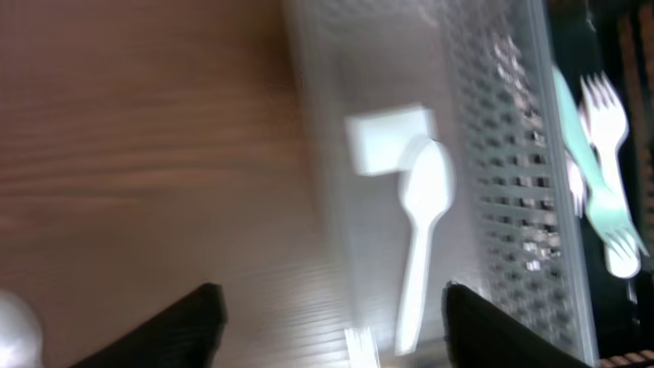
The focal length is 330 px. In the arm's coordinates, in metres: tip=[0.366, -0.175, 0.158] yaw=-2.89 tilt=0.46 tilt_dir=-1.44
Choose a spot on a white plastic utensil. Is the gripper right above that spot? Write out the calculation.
White plastic utensil: at (427, 179)
Spot straight below the gripper: (314, 228)
Error right in the image ≈ 0.089 m
Error up in the image ≈ 0.040 m
Image right, in the arm's axes = (cos(yaw), sin(yaw)) = (cos(-2.89), sin(-2.89)) = (-0.969, -0.249)
Image up, in the arm's axes = (-sin(yaw), cos(yaw)) = (0.249, -0.969)
Move = error right × image right + error up × image up = 0.089 × (-0.969, -0.249) + 0.040 × (0.249, -0.969) = (-0.076, -0.061) m
Target = tip + move = (0.366, -0.175) + (-0.076, -0.061) = (0.290, -0.236) m
Length of the move = √((-0.076)² + (-0.061)²) = 0.097 m
Lined up (within 0.02 m)? 0.097 ≥ 0.02, so no
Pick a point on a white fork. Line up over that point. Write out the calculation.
White fork: at (605, 110)
Spot straight below the gripper: (314, 228)
Error right in the image ≈ 0.224 m
Error up in the image ≈ 0.095 m
Image right, in the arm's axes = (cos(yaw), sin(yaw)) = (cos(-2.89), sin(-2.89)) = (-0.969, -0.249)
Image up, in the arm's axes = (-sin(yaw), cos(yaw)) = (0.249, -0.969)
Move = error right × image right + error up × image up = 0.224 × (-0.969, -0.249) + 0.095 × (0.249, -0.969) = (-0.193, -0.148) m
Target = tip + move = (0.366, -0.175) + (-0.193, -0.148) = (0.173, -0.323) m
Length of the move = √((-0.193)² + (-0.148)²) = 0.243 m
Lined up already (within 0.02 m)? 0.243 ≥ 0.02, so no
